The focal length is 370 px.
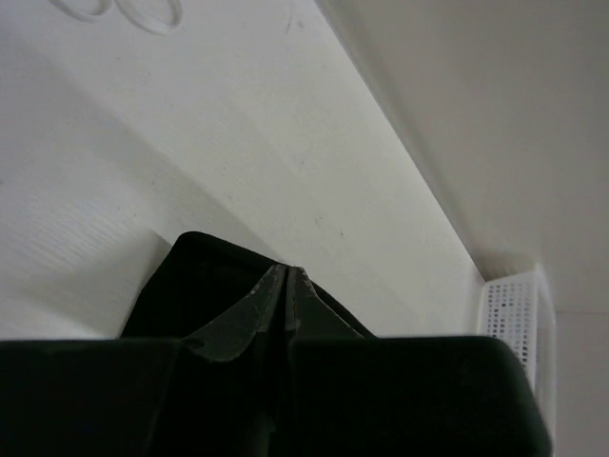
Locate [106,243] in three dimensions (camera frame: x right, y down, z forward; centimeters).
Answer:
(-11.5, 0.6, 22.2)

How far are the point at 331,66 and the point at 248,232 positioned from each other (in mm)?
228

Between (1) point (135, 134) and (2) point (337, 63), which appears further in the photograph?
(2) point (337, 63)

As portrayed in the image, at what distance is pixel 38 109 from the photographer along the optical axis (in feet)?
0.657

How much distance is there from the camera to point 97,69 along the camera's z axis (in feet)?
0.738

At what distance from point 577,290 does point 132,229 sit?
86.3 centimetres

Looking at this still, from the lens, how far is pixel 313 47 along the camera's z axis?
39.0 centimetres

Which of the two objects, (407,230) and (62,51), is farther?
(407,230)

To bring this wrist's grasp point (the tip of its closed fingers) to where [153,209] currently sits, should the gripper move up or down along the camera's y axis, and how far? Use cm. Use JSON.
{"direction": "up", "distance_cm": 3.2}

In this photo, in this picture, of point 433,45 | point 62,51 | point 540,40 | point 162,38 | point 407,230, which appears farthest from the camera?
point 407,230

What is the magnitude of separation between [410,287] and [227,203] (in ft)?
1.078

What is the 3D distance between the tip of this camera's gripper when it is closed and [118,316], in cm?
13.3

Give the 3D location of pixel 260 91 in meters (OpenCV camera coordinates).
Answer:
(-0.033, -0.125, 0.327)

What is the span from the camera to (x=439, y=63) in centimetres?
44.8

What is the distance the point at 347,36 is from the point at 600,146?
346mm

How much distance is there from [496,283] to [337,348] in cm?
84.2

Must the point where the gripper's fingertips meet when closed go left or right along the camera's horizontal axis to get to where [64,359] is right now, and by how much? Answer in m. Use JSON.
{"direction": "left", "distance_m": 0.016}

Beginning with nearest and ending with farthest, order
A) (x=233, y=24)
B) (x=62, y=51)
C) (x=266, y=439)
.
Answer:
(x=266, y=439) → (x=62, y=51) → (x=233, y=24)

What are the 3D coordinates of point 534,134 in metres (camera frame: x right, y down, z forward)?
(0.311, -0.130, 0.482)

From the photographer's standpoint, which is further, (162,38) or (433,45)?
(433,45)

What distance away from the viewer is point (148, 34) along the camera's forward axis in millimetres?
251

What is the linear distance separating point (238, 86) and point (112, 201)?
0.481 ft

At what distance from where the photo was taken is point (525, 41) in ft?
1.285

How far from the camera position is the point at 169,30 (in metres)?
0.263

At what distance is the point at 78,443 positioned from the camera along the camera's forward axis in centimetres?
2.9

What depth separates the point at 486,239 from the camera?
0.717 meters

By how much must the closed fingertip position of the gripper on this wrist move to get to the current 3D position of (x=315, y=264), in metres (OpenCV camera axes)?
(0.023, 0.013, 0.218)
